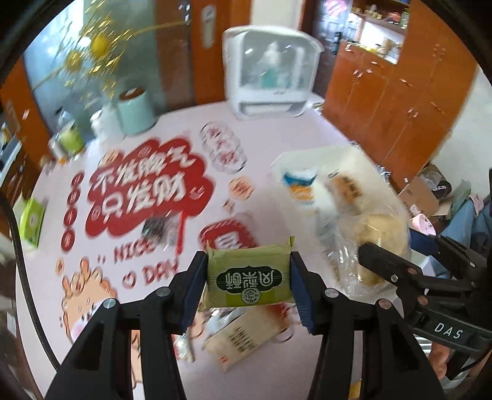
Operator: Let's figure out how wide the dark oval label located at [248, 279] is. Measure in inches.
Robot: roughly 0.5 in
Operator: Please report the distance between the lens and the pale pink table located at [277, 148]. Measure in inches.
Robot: roughly 18.8 in
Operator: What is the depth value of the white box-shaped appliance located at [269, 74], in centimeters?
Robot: roughly 44.8 cm
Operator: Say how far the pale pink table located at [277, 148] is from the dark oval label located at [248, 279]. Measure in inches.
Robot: roughly 17.0 in
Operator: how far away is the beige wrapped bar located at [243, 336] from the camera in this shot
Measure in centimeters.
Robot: roughly 23.1 cm
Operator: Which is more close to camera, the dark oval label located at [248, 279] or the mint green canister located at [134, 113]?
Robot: the dark oval label
